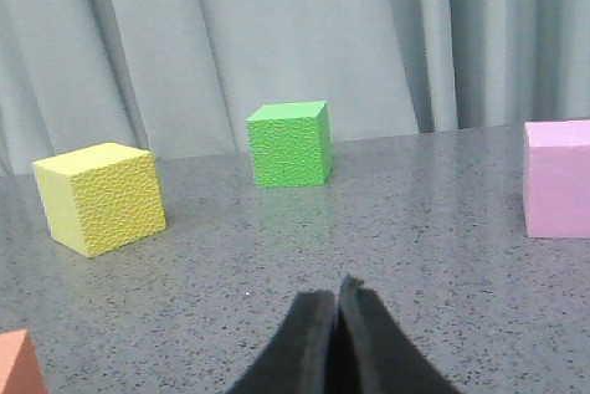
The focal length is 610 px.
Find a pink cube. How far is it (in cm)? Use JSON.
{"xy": [584, 165], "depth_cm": 35.8}
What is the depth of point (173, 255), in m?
0.405
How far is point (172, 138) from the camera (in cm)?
63.4
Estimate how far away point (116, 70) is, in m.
0.627
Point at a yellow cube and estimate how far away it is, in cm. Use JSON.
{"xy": [101, 190], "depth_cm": 41.1}
